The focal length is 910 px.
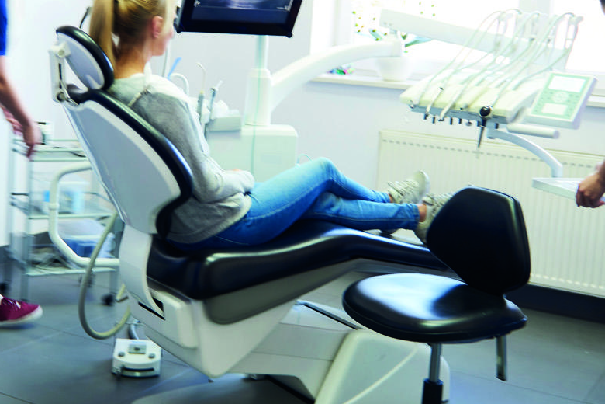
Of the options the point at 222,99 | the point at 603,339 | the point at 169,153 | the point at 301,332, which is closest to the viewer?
the point at 169,153

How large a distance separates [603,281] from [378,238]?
163cm

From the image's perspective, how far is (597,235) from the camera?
3.72 meters

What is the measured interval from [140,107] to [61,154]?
1.26 m

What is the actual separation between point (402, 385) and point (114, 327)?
0.96m

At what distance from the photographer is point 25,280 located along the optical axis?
11.2ft

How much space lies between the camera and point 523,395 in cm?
295

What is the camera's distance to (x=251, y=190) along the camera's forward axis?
235cm

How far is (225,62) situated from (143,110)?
2344 mm

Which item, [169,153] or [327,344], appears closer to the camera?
[169,153]

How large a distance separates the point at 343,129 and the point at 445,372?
5.56 ft

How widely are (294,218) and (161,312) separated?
42cm

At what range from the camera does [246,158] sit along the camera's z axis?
9.22 feet

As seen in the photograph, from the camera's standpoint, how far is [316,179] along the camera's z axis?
247cm

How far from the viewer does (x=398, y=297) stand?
6.95ft

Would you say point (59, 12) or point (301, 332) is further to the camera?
point (59, 12)

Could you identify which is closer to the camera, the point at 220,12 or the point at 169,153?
the point at 169,153

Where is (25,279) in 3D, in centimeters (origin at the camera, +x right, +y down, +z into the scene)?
(-105, 30, 342)

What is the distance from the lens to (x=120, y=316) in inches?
133

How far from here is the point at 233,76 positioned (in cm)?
441

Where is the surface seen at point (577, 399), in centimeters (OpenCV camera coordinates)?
(83, 60, 297)

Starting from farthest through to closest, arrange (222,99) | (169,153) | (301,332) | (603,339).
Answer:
(222,99) → (603,339) → (301,332) → (169,153)

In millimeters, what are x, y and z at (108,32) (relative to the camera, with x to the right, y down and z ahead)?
(-473, -414, 2164)
